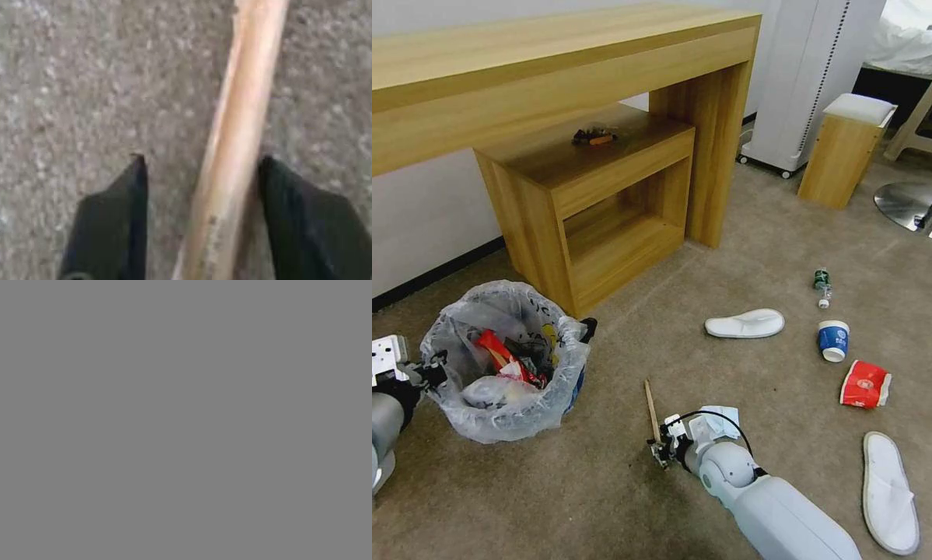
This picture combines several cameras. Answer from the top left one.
1. For this image, determine the depth of the wooden stick at (231, 142). (in centimeters) Round it.
12
2. How distant is the wooden stick at (231, 142) from the spot at (68, 45)? (in centimeters) Round it.
6
3. the depth at the spot at (289, 240)? (in centimeters) Round it.
10
